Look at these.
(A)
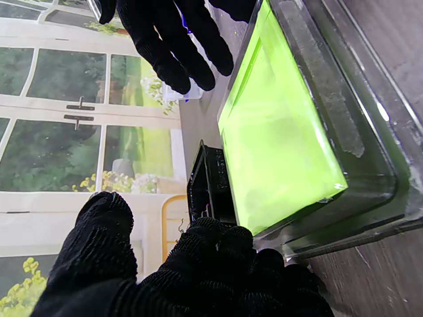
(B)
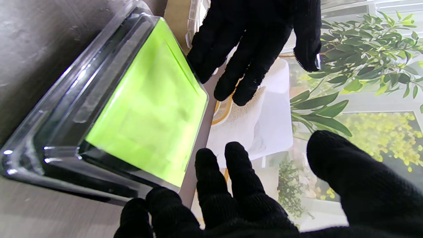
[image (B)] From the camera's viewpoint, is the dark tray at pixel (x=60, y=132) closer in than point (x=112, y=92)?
yes
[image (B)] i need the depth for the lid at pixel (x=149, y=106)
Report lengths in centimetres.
13.9 cm
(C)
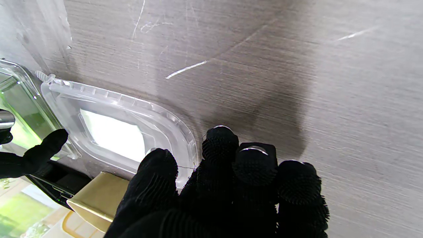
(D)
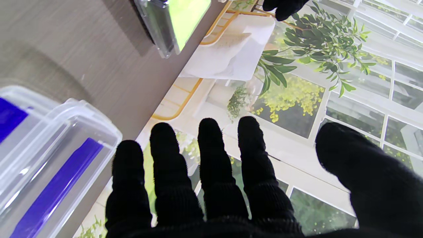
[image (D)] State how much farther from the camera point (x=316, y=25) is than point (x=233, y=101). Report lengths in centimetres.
9.4 cm
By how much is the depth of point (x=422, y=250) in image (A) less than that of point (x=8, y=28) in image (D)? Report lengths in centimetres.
5.5 cm
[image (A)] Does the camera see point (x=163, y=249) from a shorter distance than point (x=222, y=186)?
no
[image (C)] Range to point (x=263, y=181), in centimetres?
9.0 cm
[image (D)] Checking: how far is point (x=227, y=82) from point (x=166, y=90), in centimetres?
18.8 cm
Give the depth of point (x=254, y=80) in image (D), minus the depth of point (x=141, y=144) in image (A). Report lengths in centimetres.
-8.3 cm
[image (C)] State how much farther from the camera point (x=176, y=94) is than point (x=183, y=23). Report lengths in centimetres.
3.4 cm
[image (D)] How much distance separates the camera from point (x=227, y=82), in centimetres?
55.2 cm
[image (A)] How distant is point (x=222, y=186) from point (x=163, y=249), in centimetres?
32.2 cm
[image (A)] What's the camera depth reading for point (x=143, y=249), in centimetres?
48.6 cm
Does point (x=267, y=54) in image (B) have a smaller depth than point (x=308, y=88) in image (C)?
no
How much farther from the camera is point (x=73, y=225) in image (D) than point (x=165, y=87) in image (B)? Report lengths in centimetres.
26.6 cm
